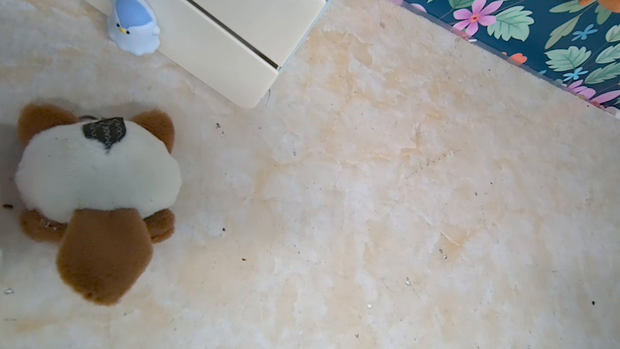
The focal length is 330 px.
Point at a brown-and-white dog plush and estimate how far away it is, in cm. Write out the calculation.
Pixel: (98, 169)
Endpoints: (91, 300), (101, 118)
Span in the image = sqrt((101 - 91)^2 + (300 - 118)^2) = 182 px
Actual span: about 8.5 cm
Distance from the camera = focal length * actual span / span in the image = 330 * 8.5 / 182 = 15.4 cm
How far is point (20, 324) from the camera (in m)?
0.16
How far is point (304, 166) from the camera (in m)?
0.26
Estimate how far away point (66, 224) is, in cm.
16.2
